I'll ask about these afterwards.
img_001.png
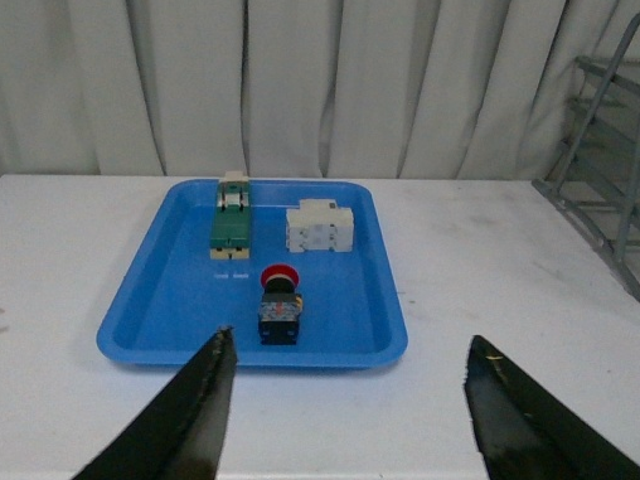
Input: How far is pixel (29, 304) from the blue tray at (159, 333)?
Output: 148 millimeters
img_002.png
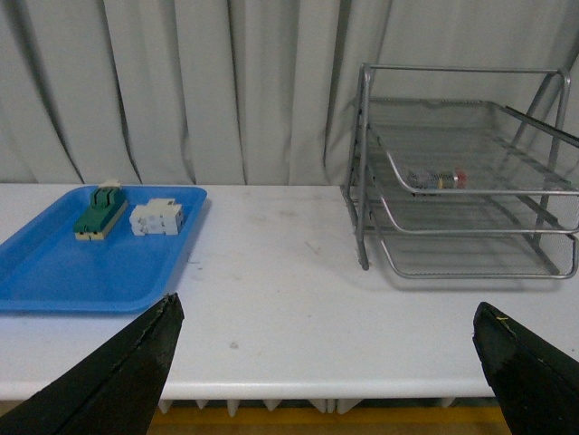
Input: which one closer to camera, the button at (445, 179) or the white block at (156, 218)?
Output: the button
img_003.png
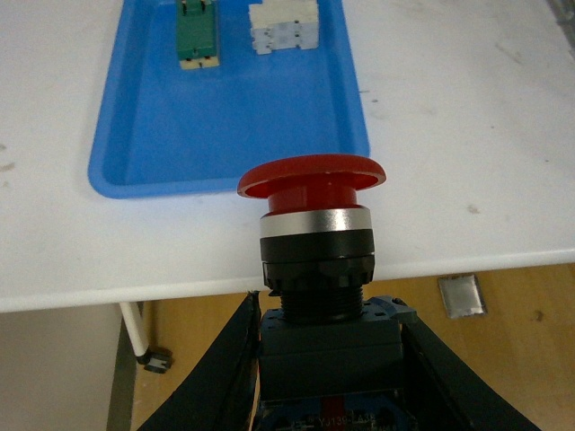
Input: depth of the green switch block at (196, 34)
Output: 419 millimeters
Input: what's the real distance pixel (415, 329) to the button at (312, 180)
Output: 42 millimeters
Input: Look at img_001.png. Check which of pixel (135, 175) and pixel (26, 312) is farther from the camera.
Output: pixel (135, 175)
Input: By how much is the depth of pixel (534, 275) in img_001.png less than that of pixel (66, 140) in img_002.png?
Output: 136 millimeters
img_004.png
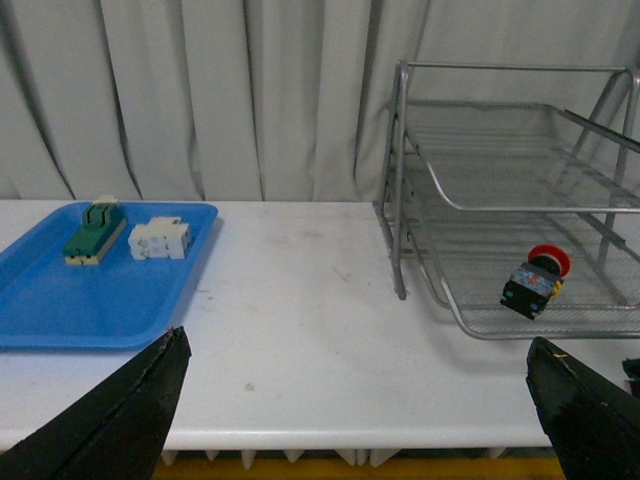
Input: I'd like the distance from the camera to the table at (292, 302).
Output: 528 millimeters
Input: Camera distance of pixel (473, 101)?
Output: 662 millimeters
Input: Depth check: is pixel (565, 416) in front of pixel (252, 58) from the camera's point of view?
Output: yes
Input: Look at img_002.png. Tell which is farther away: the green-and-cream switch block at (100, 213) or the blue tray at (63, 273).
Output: the green-and-cream switch block
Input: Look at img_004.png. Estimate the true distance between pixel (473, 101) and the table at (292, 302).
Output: 425 millimeters
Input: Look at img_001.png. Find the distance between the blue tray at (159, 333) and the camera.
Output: 477 millimeters
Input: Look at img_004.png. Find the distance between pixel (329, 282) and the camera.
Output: 567 millimeters
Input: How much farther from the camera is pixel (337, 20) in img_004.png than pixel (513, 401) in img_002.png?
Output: 503 millimeters
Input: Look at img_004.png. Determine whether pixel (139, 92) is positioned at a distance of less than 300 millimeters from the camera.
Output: no
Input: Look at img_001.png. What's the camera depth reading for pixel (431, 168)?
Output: 752 millimeters
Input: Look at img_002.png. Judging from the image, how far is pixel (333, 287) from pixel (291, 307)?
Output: 70 millimeters
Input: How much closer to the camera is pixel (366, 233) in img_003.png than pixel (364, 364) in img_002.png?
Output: 307 millimeters
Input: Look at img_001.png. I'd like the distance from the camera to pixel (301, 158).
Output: 738 millimeters
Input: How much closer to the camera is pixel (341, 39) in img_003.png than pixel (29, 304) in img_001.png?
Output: 99 millimeters
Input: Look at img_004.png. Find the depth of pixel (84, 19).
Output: 591 millimeters
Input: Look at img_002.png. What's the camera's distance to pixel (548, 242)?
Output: 591 millimeters
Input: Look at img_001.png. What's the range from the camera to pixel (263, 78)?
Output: 663 millimeters
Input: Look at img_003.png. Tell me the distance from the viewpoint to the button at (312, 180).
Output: 83 millimeters
